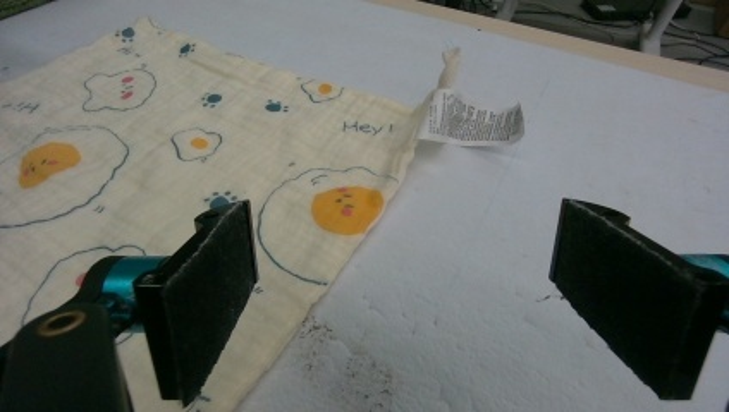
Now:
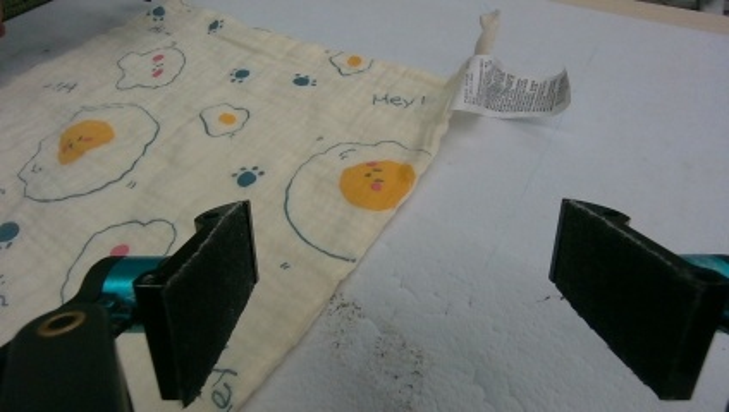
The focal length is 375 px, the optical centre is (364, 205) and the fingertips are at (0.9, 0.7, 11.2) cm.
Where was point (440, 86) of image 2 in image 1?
[407, 115]
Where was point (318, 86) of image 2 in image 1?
[290, 112]
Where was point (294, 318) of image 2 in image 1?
[268, 342]
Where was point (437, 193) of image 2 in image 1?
[404, 217]
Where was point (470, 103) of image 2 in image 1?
[434, 133]
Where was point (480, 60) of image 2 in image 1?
[443, 94]
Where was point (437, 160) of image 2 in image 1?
[404, 186]
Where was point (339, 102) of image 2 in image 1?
[311, 128]
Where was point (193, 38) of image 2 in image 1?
[164, 61]
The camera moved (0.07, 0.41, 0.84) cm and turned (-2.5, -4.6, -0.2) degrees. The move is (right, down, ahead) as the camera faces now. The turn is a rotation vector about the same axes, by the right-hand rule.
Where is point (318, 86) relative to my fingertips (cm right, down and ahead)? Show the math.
Match in image 1: (290, 112)
Lens distortion: small
With the camera's turn undone = (290, 112) rotated by (2.5, 4.6, 0.2) degrees = (321, 96)
Parallax in y = 96 - 86 = 10 px
Pixels from centre = 96 - 205 = -109 px
Depth = (focal length * move down - pixels from centre * move ahead) / parallax = (375 * 0.41 - (-109) * 0.84) / 10 = (153.75 - (-91.56)) / 10 = 245.31 / 10 = 24.5 cm
Right of the camera = (x - centre x) * depth / focal length = (318 - 364) * 24.5 / 375 = -3.0 cm
Down from the camera = (y - centre y) * depth / focal length = (86 - 205) * 24.5 / 375 = -7.8 cm
From the fingertips = (right, down, depth) - fingertips = (-3.0, -7.8, 24.5) - (0.9, 0.7, 11.2) = (-3.9, -8.5, 13.3) cm
If I closed now, would that point be between the fingertips? no
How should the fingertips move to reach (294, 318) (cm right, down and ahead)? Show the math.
Match in image 1: (268, 342)
Lens distortion: small
With the camera's turn undone = (268, 342) rotated by (2.5, 4.6, 0.2) degrees = (300, 321)
Parallax in x = 300 - 294 = 6 px, too small to triangulate
Depth by eye ~ 14.7 cm
Right of the camera = (x - centre x) * depth / focal length = (294 - 364) * 14.7 / 375 = -2.7 cm
Down from the camera = (y - centre y) * depth / focal length = (318 - 205) * 14.7 / 375 = 4.4 cm
From the fingertips = (right, down, depth) - fingertips = (-2.7, 4.4, 14.7) - (0.9, 0.7, 11.2) = (-3.6, 3.7, 3.5) cm
If I closed now, would that point be between the fingertips? no
